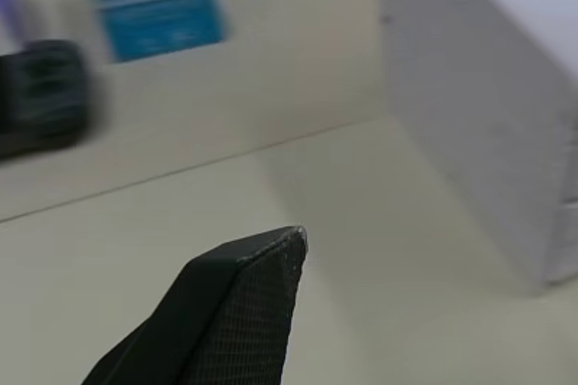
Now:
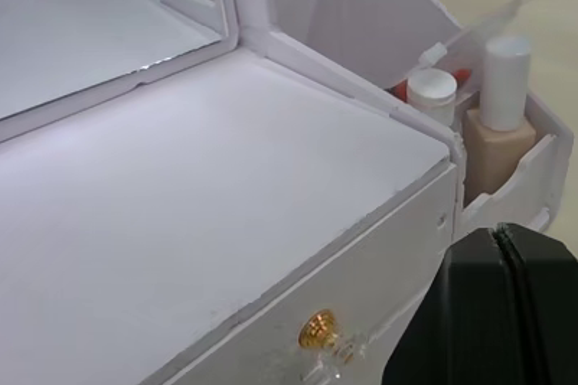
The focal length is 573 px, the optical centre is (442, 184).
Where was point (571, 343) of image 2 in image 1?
on the gripper
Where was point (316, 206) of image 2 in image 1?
out of view
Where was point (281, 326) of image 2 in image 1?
out of view
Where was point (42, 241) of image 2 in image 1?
[547, 5]
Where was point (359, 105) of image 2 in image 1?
out of view
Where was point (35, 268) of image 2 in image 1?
[547, 16]
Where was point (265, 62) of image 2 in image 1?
out of view
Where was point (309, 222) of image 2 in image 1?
out of view
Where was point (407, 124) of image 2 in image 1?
out of view
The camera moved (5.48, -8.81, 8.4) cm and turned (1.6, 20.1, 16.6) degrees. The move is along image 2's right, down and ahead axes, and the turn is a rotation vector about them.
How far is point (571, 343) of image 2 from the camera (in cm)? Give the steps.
In image 1: it moves with the camera, so can't triangulate
Estimated depth ≈ 6.4 cm
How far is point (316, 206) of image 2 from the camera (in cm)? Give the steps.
In image 1: out of view, so can't triangulate
Estimated depth ≈ 18.6 cm
